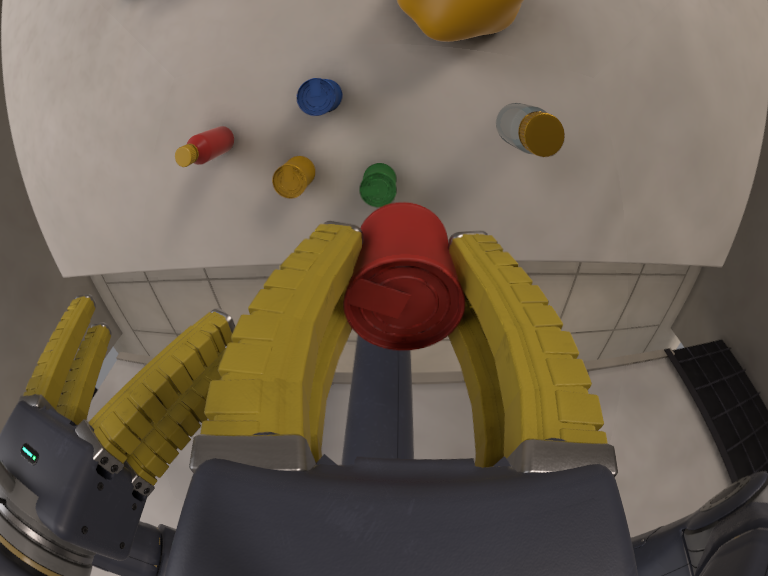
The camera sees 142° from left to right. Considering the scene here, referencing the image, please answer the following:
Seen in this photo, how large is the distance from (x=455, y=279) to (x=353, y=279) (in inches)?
1.51

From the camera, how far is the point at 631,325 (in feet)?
5.429

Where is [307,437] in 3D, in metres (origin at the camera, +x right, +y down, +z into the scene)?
(-0.018, 0.035, 0.065)

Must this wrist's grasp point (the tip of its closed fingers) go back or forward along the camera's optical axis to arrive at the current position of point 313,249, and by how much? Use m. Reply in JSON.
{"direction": "back", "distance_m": 0.031}

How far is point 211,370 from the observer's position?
0.532 ft

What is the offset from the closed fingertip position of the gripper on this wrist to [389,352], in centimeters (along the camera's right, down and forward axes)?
(0.4, 16.2, 58.6)

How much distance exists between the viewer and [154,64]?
1.013 ft

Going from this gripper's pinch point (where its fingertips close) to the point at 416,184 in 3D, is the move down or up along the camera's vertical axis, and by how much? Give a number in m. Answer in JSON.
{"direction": "up", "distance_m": 0.147}

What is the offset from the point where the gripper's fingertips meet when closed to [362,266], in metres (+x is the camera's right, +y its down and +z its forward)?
(-0.017, -0.001, -0.027)

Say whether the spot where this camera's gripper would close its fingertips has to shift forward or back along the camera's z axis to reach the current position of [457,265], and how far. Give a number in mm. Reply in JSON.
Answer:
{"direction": "back", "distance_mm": 18}

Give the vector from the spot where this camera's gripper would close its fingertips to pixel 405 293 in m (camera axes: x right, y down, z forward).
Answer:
(-0.001, 0.009, -0.024)

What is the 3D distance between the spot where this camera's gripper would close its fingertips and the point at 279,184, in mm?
323

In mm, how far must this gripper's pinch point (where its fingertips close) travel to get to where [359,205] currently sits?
346

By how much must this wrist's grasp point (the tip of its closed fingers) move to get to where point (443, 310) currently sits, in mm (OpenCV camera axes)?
(16, 17, -17)

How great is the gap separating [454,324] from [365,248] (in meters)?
0.050

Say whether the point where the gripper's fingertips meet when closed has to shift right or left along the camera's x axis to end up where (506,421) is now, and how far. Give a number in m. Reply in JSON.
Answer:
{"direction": "right", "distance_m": 0.024}

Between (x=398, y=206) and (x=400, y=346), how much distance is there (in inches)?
2.68

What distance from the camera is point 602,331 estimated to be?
1680 mm

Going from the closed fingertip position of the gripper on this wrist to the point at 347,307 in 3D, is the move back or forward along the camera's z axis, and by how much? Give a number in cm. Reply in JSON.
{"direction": "back", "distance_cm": 2.0}

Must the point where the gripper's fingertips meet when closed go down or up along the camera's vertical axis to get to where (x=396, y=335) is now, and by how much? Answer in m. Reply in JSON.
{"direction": "down", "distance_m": 0.029}
